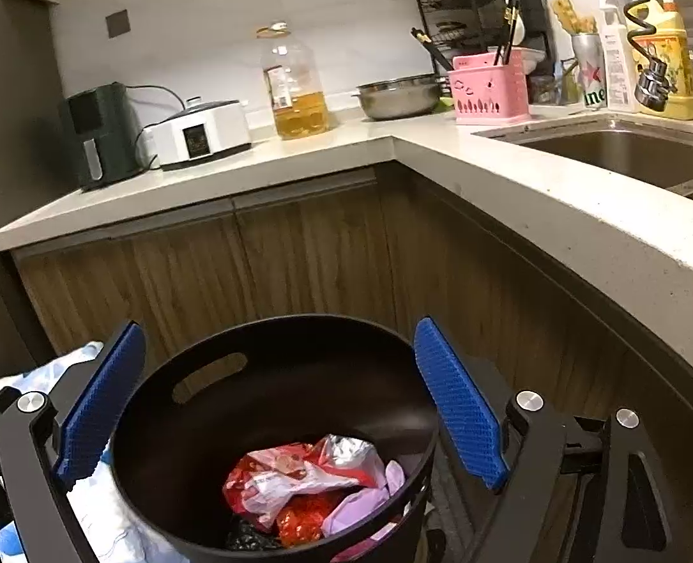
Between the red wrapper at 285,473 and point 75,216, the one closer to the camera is the red wrapper at 285,473.
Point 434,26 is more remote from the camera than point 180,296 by twenty-seven centimetres.
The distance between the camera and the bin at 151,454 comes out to twenty-six centimetres.
